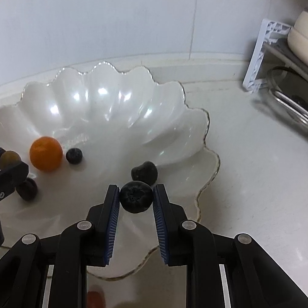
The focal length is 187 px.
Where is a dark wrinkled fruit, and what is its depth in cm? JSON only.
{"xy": [144, 171], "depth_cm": 19.9}
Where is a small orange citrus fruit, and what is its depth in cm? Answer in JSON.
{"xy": [45, 153], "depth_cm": 20.6}
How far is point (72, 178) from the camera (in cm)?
21.9
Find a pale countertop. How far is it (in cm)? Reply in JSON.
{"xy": [269, 174], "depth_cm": 22.0}
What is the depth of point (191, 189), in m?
0.162
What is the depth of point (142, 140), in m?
0.249
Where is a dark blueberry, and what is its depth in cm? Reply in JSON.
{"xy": [135, 196], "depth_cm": 11.5}
